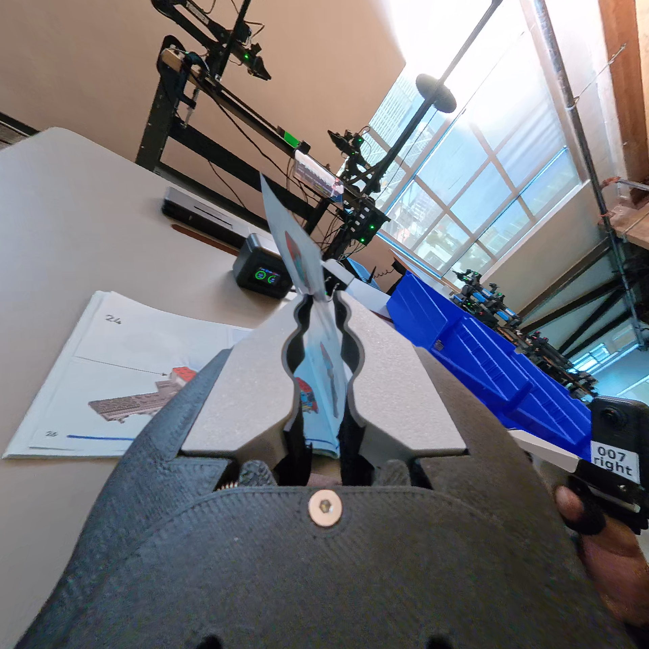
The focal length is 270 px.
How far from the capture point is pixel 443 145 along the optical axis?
2823 millimetres

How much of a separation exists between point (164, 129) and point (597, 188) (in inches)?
185.91

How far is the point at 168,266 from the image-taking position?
0.953ft

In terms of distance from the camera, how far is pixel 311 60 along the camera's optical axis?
1976mm

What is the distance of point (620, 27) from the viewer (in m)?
2.34

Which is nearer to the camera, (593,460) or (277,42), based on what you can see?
(593,460)

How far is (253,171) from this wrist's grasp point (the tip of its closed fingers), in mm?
2134

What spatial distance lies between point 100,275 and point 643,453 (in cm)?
52.2

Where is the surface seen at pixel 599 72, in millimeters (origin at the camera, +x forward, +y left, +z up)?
(2578, -2604, 2386)

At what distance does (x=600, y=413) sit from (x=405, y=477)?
375mm

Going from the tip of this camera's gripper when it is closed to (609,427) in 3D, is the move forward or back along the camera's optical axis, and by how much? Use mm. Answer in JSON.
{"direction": "forward", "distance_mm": 135}

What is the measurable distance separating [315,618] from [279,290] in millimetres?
348

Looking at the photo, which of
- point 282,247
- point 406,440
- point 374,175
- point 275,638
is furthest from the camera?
point 374,175

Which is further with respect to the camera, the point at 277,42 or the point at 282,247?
the point at 277,42

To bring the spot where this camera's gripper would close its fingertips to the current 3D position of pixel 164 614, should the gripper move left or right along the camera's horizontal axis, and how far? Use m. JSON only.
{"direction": "left", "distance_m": 0.023}

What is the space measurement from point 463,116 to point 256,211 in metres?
2.24

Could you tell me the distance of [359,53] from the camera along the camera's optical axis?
80.09 inches

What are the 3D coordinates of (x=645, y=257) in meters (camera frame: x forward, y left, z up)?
(4.684, -5.522, 1.160)

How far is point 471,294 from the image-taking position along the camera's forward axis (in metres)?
2.44

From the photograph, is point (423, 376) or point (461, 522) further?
point (423, 376)

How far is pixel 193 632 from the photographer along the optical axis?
0.04m

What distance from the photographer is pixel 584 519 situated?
0.22m

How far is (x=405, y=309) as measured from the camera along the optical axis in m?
0.61

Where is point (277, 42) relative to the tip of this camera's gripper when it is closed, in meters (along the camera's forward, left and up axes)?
(1.707, 0.325, 1.910)

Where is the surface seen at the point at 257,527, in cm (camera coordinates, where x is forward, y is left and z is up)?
(4.8, 1.2, -3.6)

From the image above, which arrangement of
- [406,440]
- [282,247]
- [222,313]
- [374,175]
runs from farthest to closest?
[374,175] > [222,313] > [282,247] > [406,440]

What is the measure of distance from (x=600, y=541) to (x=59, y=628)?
362mm
